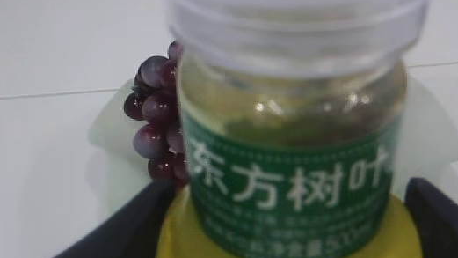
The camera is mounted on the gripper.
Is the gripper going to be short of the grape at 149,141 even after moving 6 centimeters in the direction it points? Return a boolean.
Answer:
true
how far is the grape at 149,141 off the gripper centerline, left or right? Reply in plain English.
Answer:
To line the gripper up with the grape at 149,141, it needs to move 7.4 centimeters to the left.
